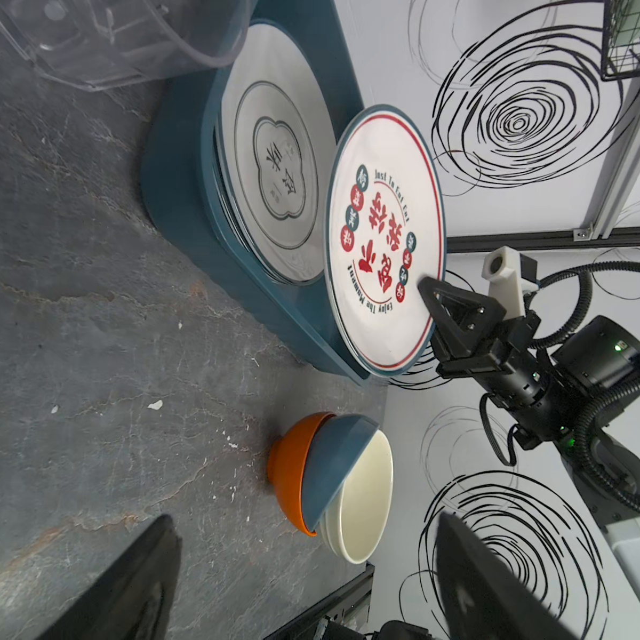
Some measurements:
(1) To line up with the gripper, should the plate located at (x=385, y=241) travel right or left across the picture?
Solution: left
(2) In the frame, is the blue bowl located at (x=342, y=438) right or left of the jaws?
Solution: right
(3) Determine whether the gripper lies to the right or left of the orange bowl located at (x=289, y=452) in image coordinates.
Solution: right
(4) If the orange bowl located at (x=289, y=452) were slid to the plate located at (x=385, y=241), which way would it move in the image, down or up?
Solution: up
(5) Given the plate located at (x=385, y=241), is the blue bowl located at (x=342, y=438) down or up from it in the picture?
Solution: down
